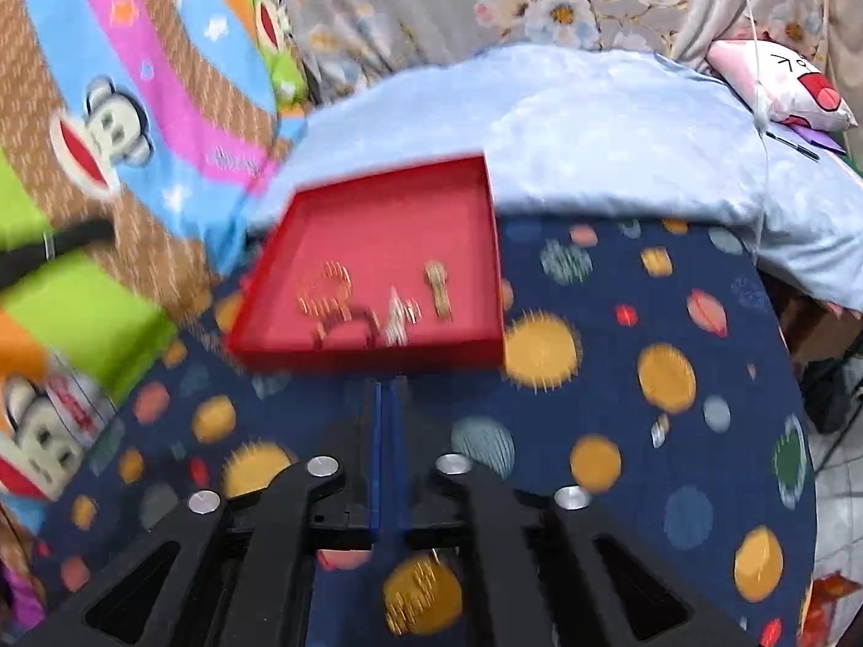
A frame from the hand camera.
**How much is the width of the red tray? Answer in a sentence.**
Edge to edge, the red tray spans 248 mm.

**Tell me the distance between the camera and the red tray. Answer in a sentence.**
Relative to the camera, the red tray sits at a depth of 440 mm.

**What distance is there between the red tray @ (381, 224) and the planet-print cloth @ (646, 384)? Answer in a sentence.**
The real-world distance between the red tray @ (381, 224) and the planet-print cloth @ (646, 384) is approximately 327 mm.

